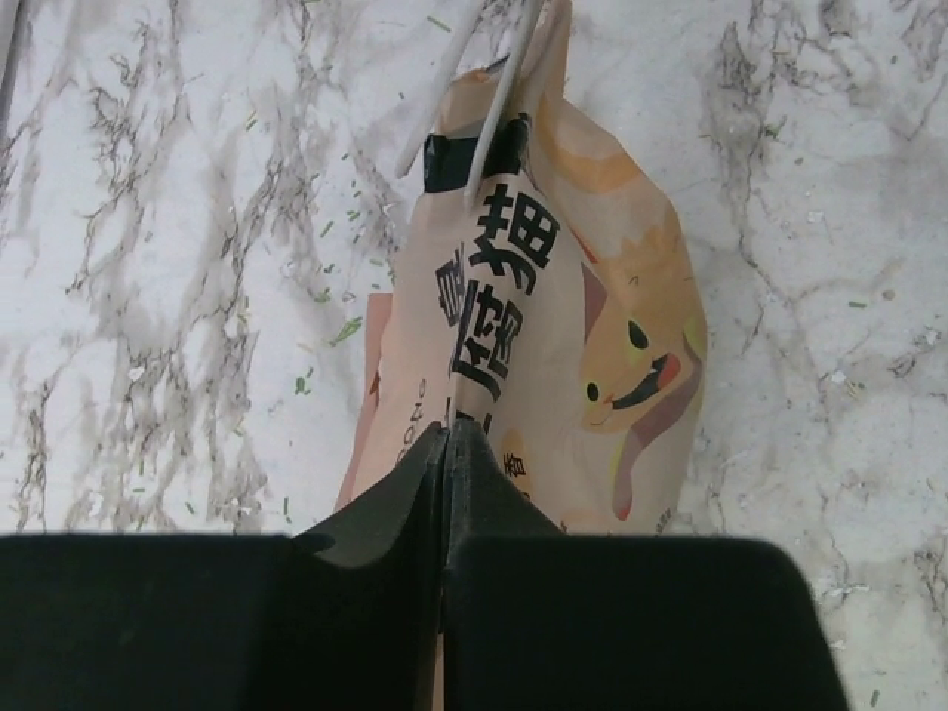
Is the marble at [205, 208] less than 74 centimeters from where the fingers end? Write 1 for yes and 0 for no. 1
If we only count the gripper's forward direction, how far is the white clip from the fingertips? 30.0 centimeters
What's the distance from the claw tips to the bag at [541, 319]? 4.2 centimeters
Can you confirm the jaws are lined up with the white clip to within 2 centimeters? Write 1 for yes and 0 for no. 1
